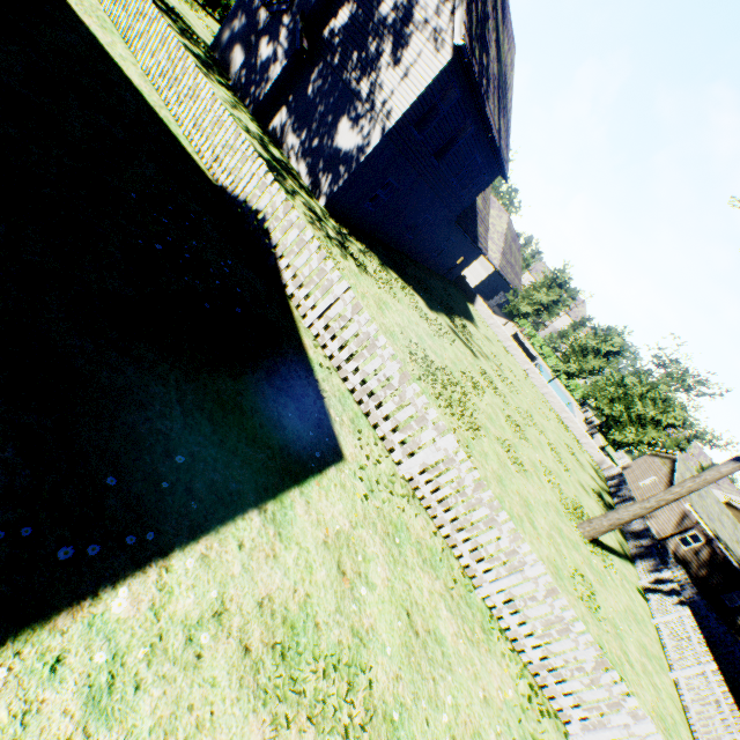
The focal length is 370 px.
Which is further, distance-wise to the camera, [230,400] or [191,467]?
[230,400]

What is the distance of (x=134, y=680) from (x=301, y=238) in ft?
23.1

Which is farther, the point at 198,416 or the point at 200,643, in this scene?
the point at 198,416

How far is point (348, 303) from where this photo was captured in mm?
7289

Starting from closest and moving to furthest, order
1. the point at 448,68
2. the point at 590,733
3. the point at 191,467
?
the point at 191,467 < the point at 590,733 < the point at 448,68

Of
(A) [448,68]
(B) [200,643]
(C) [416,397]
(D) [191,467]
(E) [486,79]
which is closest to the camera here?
(B) [200,643]

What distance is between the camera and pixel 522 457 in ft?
46.9

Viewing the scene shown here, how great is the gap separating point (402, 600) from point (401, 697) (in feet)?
3.48

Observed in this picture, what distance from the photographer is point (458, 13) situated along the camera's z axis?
460 inches

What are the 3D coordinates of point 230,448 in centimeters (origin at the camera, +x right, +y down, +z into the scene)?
(-170, 95, 451)

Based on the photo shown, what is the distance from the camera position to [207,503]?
3871 mm

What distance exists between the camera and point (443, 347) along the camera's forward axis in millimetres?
15641

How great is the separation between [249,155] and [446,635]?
9.76 metres

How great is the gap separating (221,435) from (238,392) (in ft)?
2.67

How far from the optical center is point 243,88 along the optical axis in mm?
15578

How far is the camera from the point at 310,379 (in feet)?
22.0

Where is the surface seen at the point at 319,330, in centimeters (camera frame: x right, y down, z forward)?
(-103, -82, 761)

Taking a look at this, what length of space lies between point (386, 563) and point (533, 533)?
683cm

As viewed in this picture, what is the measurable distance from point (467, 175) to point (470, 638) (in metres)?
19.8

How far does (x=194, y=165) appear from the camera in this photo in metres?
8.52

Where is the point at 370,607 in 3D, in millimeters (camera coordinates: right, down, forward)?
(7, 2963, 4613)

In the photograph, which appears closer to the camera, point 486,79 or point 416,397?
point 416,397

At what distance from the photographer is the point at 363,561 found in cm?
499
